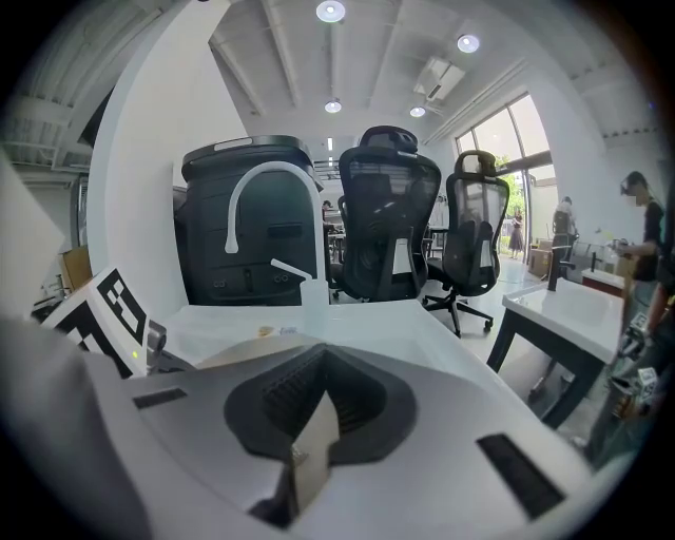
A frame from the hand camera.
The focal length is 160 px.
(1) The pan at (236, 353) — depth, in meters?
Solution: 0.256 meters.
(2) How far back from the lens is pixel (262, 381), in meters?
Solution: 0.060 meters.
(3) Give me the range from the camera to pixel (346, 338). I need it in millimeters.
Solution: 306 millimeters.
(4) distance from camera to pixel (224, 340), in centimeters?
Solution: 30.2 centimeters.
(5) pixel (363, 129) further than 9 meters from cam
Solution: No.
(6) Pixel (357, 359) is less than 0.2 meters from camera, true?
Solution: Yes.
